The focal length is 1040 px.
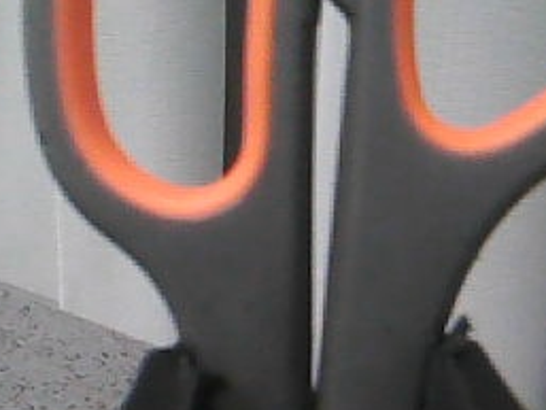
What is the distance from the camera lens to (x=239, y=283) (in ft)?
0.401

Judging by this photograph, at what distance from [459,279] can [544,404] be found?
27.5cm

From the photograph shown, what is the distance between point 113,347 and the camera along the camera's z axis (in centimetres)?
42.9

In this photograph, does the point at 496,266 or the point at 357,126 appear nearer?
the point at 357,126

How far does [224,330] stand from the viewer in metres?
0.122

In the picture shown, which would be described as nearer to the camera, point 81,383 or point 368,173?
point 368,173

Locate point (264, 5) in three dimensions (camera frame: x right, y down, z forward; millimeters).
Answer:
(-1, -24, 123)

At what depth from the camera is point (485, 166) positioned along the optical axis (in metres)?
0.129

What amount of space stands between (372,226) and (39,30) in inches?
1.82

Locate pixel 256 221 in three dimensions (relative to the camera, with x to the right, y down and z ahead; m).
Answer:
(-0.002, 0.002, 0.123)

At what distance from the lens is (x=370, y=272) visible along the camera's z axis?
127 millimetres

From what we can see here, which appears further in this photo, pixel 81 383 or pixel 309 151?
pixel 81 383

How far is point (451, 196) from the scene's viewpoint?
0.421ft

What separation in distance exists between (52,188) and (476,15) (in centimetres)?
21.8

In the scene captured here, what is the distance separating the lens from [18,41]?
0.458m

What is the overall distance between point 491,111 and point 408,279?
23.0 cm

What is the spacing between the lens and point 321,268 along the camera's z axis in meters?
0.387

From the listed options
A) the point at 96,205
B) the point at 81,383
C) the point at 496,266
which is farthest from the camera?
the point at 81,383

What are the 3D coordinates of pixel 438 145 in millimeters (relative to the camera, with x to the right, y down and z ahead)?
(20, -7, 127)

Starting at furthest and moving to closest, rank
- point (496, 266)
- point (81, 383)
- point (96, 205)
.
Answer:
point (81, 383) > point (496, 266) > point (96, 205)

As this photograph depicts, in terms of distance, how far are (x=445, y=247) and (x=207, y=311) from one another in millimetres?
30

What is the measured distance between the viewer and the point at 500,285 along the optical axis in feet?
1.215

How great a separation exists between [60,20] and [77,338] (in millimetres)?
323
